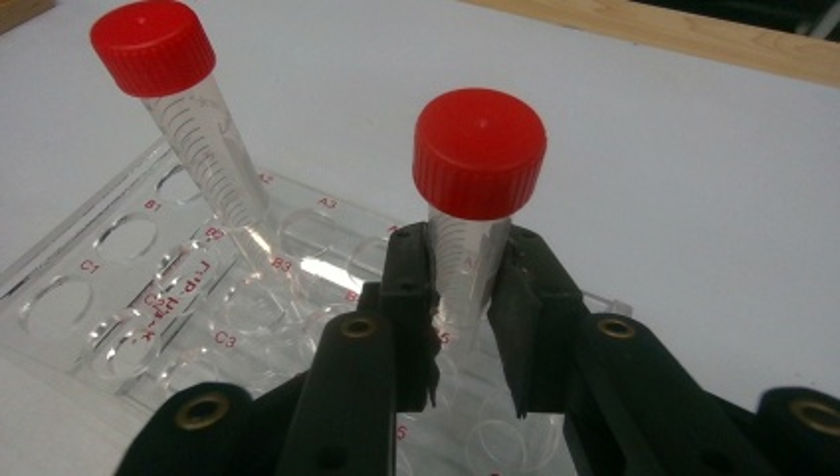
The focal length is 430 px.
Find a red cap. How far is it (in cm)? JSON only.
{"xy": [149, 42], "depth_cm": 8.2}
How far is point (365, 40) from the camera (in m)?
0.302
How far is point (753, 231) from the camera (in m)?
0.206
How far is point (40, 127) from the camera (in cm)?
25.6
